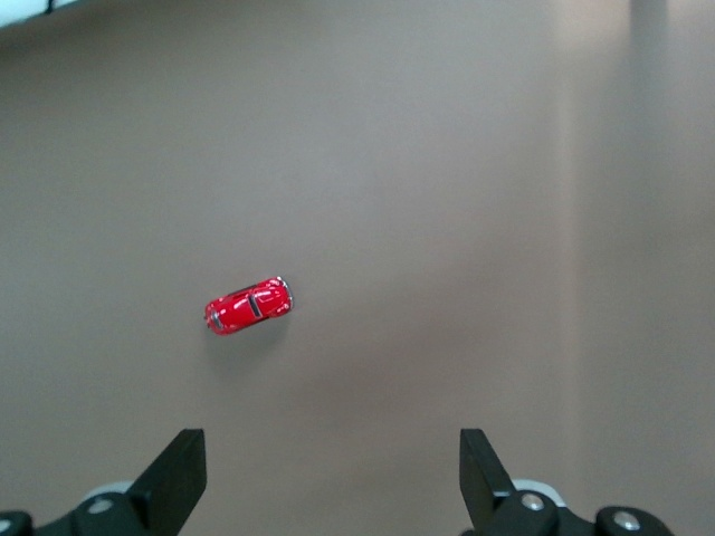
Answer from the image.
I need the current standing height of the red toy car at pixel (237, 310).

3 cm

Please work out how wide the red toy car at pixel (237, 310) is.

4 cm

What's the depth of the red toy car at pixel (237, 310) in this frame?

52 cm

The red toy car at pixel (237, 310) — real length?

11 cm

